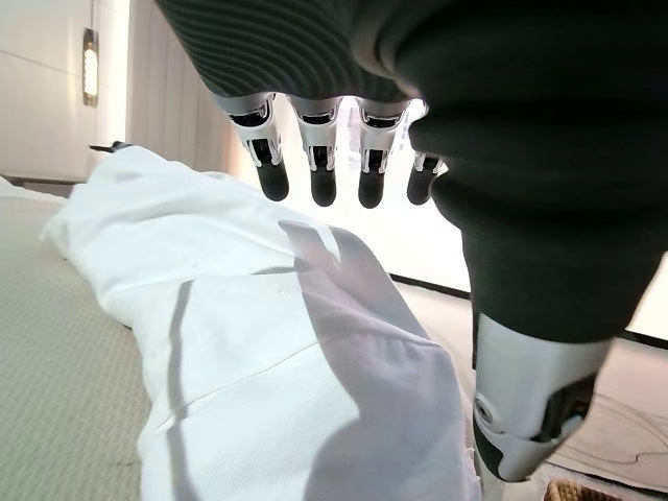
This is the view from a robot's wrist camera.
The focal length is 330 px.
Input: How far back from the lens is point 201,242? (Unit: metres) Leave out the unit.
Output: 0.161
Input: Which is at a greater distance from the camera, point 260,79 or point 550,288?
Output: point 260,79
Input: How far is point 514,300 from where the picture was taken? (Unit: metres) Leave out the unit.
Output: 0.058
Input: Please determine how far apart point 514,300 and point 483,474 are. (Unit: metres) Leave out the unit.
Output: 0.084
Input: What depth does the camera see point 216,394 at? (Unit: metres) Leave out the unit.
Output: 0.100
Input: Length of the straight line joining point 209,414 and point 260,79? (Unit: metres) Leave out the unit.
Output: 0.092
Input: Does the gap between the lens and point 209,414 exceed 0.2 metres?
Output: No
